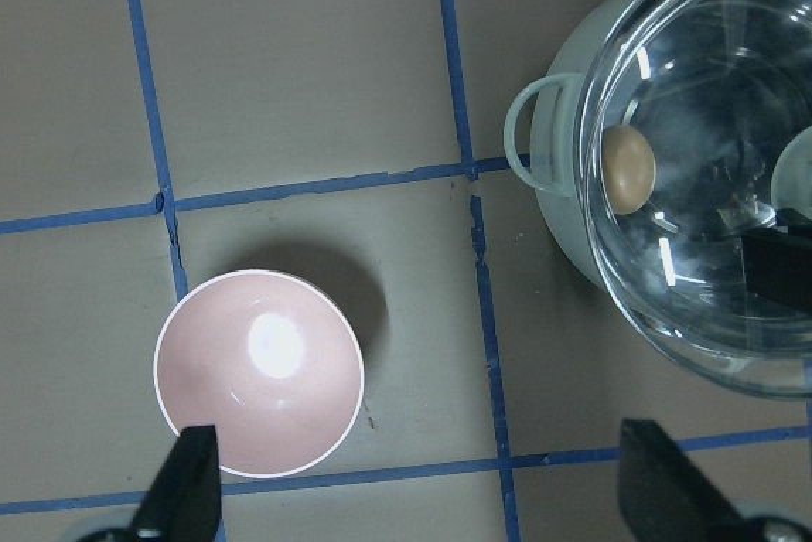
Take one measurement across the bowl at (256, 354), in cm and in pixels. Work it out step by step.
Physical span ≈ 15.0 cm
Opposite edges: (175, 306), (346, 437)
Span in the image = sqrt((346 - 175)^2 + (437 - 306)^2) = 215 px
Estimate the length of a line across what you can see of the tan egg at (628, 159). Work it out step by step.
Physical span ≈ 5.6 cm
Opposite edges: (628, 126), (628, 212)
Span in the image = 212 - 126 = 86 px
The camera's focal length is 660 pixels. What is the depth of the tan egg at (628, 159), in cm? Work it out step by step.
Distance = focal length * physical span / span in the image = 660 * 5.6 / 86 = 43.0 cm
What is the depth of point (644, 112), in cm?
46.0
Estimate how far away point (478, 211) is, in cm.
50.9
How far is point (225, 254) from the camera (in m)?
0.53
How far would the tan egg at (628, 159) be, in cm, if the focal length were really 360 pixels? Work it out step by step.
Distance = focal length * physical span / span in the image = 360 * 5.6 / 86 = 23.4 cm
